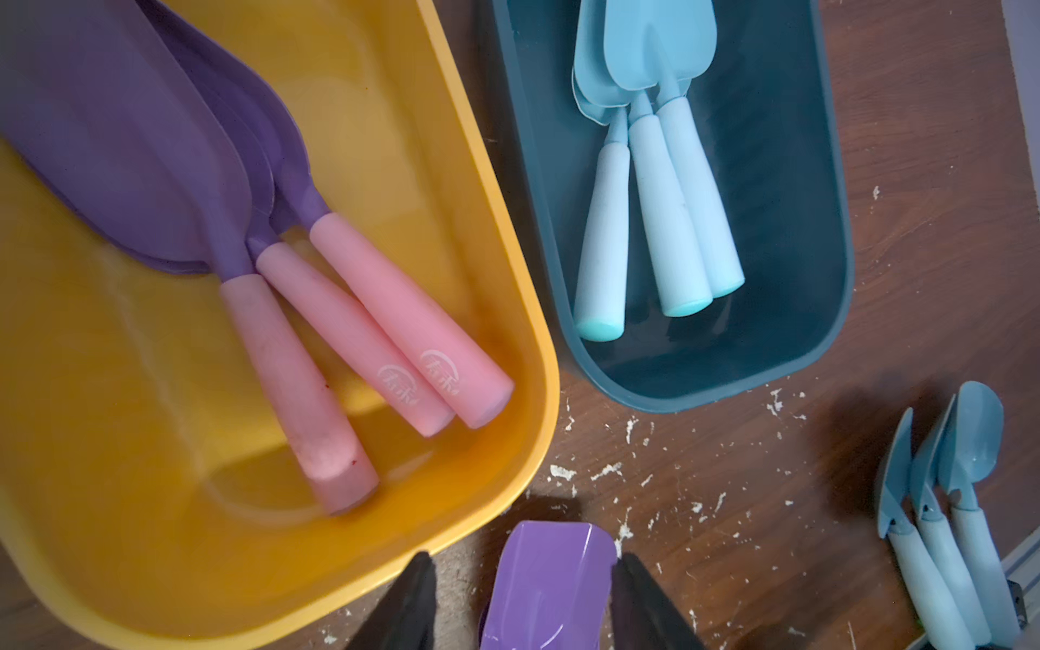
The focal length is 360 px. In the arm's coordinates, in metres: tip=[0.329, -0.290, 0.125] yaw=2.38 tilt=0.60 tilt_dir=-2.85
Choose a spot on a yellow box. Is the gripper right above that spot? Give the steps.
Yellow box: at (535, 338)
Where the gripper would land: (481, 487)
Error right in the image: about 0.019 m
Error up in the image: about 0.051 m
Image right, in the arm's axes = (cos(yaw), sin(yaw)) = (cos(2.38), sin(2.38)) = (-0.724, 0.690)
Image up, in the arm's axes = (-sin(yaw), cos(yaw)) = (-0.690, -0.724)
Move = error right * image right + error up * image up = 0.019 * (-0.724, 0.690) + 0.051 * (-0.690, -0.724) = (-0.049, -0.024) m
Target = tip + move = (0.329, -0.290) + (-0.049, -0.024) = (0.280, -0.314) m
Distance to move = sqrt((-0.049)^2 + (-0.024)^2) = 0.055 m
Lined up (within 0.02 m)? 0.055 >= 0.02, so no
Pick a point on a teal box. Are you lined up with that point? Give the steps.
Teal box: at (787, 225)
Where the gripper would land: (481, 487)
Error right in the image: about 0.185 m
Error up in the image: about 0.115 m
Image right, in the arm's axes = (cos(yaw), sin(yaw)) = (cos(2.38), sin(2.38)) = (-0.724, 0.690)
Image up, in the arm's axes = (-sin(yaw), cos(yaw)) = (-0.690, -0.724)
Move = error right * image right + error up * image up = 0.185 * (-0.724, 0.690) + 0.115 * (-0.690, -0.724) = (-0.213, 0.044) m
Target = tip + move = (0.329, -0.290) + (-0.213, 0.044) = (0.116, -0.246) m
Distance to move = sqrt((-0.213)^2 + 0.044^2) = 0.217 m
Lined up (within 0.02 m)? 0.217 >= 0.02, so no
